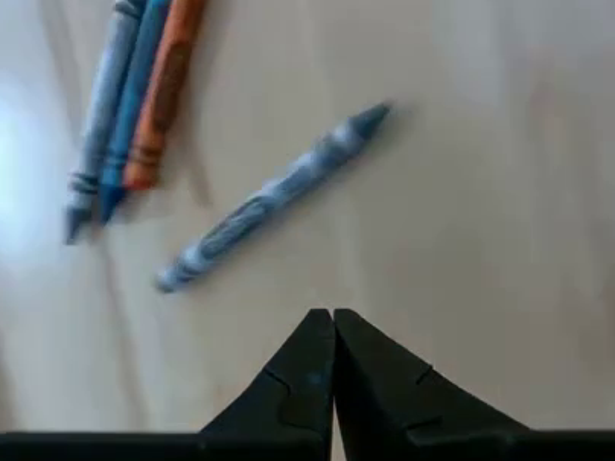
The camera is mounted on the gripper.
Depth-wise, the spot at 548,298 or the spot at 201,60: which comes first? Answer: spot at 548,298
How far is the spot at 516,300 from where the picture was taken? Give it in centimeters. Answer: 13.2
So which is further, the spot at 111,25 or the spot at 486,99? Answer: spot at 111,25
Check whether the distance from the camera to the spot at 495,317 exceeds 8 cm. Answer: yep
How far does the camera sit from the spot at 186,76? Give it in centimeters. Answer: 16.1
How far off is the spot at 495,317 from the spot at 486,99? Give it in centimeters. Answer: 5.8
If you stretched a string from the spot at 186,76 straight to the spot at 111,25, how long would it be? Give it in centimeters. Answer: 3.0
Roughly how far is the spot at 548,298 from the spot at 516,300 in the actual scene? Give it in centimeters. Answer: 0.8
